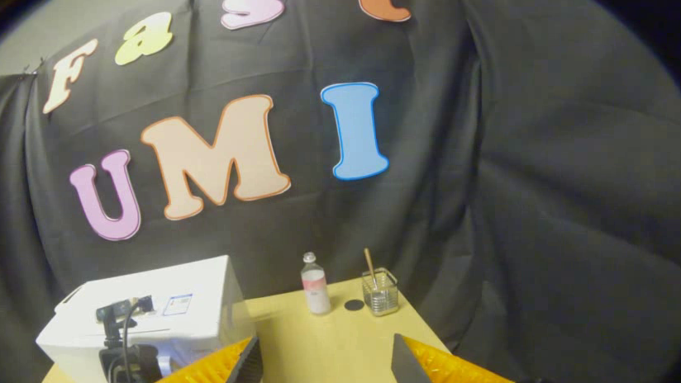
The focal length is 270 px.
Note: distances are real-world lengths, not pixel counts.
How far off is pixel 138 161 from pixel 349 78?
61.0cm

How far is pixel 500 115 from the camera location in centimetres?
62.9

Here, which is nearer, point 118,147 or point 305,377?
point 305,377

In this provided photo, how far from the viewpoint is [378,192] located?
0.725 m

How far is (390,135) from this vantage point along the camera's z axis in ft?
2.295

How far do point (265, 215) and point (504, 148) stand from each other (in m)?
0.694

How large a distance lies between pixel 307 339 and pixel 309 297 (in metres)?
0.121

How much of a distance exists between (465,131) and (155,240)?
96.1cm

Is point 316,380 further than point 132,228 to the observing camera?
No

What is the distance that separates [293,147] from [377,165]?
0.226 meters

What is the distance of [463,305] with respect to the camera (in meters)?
0.819

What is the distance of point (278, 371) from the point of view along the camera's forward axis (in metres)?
0.417

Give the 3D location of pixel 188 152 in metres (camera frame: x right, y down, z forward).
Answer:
(-0.381, -0.128, 0.590)

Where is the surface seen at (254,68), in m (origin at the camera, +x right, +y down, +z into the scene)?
(-0.209, -0.369, 0.592)

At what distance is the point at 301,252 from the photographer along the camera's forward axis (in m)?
0.712

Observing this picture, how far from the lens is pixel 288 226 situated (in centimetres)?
69.0

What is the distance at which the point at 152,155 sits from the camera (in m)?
0.566

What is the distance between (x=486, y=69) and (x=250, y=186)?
2.578 ft

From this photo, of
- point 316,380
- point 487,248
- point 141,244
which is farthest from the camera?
point 487,248

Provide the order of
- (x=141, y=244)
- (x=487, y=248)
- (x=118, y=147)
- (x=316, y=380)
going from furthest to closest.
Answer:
(x=487, y=248) > (x=141, y=244) > (x=118, y=147) > (x=316, y=380)

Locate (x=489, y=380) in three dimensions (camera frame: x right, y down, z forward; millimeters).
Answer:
(67, 86, 70)

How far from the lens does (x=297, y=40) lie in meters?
0.600

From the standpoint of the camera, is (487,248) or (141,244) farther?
(487,248)
